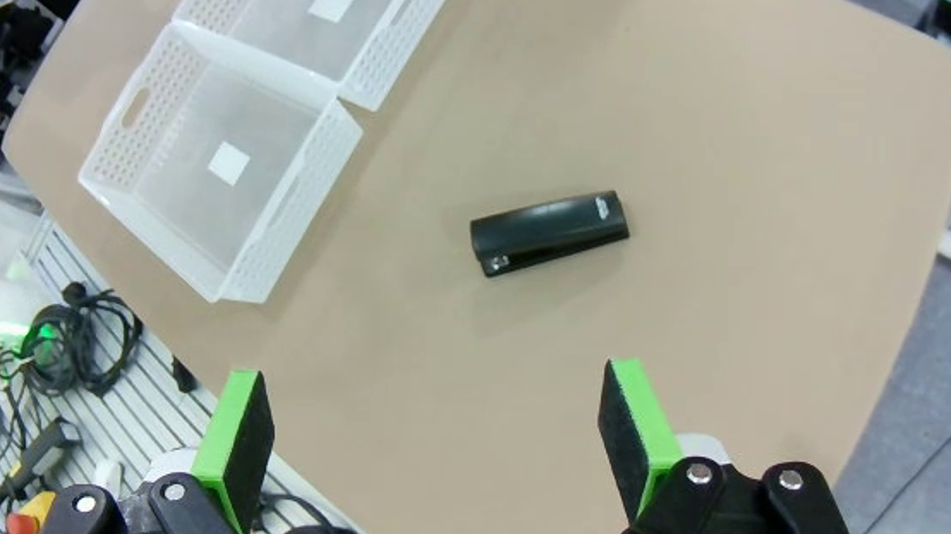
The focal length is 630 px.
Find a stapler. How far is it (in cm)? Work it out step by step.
Location: (548, 232)
Opposite edges: (473, 251), (622, 209)
Size in pixels = √((622 - 473)² + (251 - 209)²) = 155 px
Actual size ≈ 11.4 cm
Depth = focal length · actual size / size in pixels = 630 · 11.4 / 155 = 46.3 cm
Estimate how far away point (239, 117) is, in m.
0.665
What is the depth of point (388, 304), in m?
0.526
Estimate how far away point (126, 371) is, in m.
0.803
